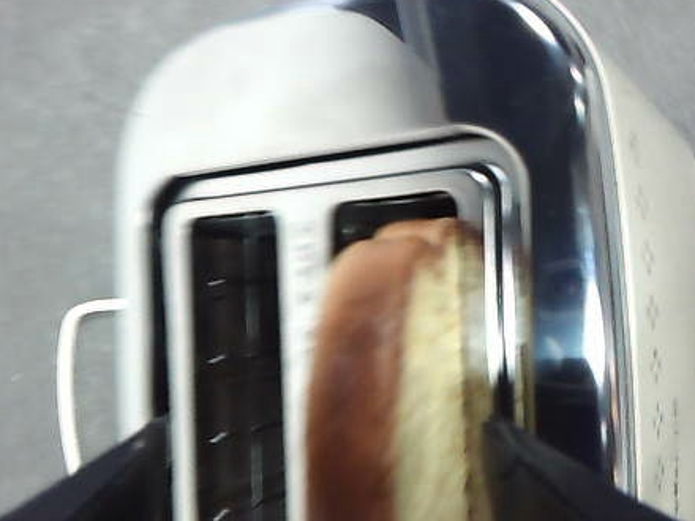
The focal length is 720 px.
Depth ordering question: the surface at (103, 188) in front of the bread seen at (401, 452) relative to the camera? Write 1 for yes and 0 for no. 0
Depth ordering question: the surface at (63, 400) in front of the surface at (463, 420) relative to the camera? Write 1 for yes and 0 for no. 0
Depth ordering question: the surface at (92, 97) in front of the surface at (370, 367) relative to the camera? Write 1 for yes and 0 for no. 0
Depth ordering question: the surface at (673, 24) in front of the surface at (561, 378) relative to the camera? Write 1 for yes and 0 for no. 0
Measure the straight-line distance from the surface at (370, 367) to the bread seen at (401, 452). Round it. Roughly 2 cm in a straight line.
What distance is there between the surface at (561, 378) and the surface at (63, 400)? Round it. Best guess: 46 cm.
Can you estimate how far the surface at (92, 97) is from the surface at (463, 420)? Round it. About 43 cm.
